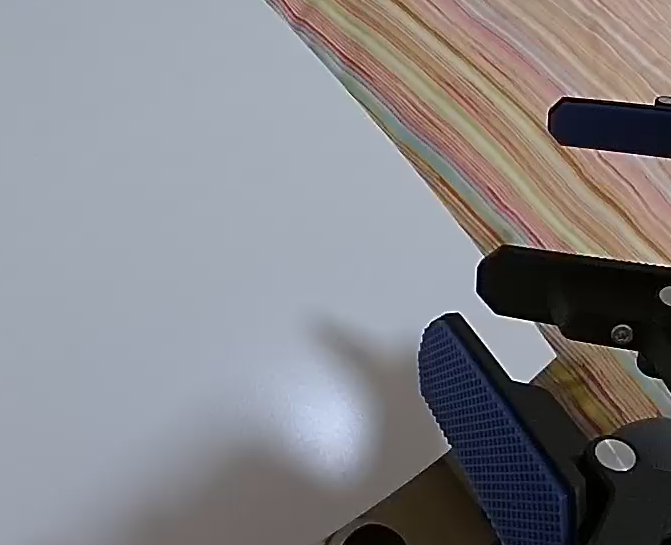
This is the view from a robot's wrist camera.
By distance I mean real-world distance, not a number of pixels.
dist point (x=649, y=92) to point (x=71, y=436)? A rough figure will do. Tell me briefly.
As the crow flies, point (x=649, y=92) to point (x=71, y=436) is 32 inches.

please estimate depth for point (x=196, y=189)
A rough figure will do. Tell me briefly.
Point (x=196, y=189) is at a depth of 12 inches.

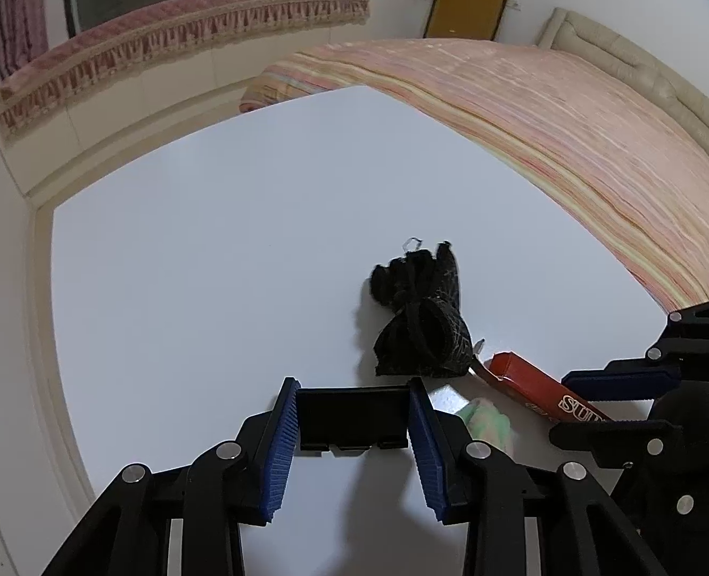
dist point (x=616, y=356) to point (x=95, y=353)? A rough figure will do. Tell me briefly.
As the crow flies, point (x=616, y=356) to point (x=95, y=353) is 11 inches.

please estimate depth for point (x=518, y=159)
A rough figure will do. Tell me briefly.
Point (x=518, y=159) is at a depth of 17 inches.

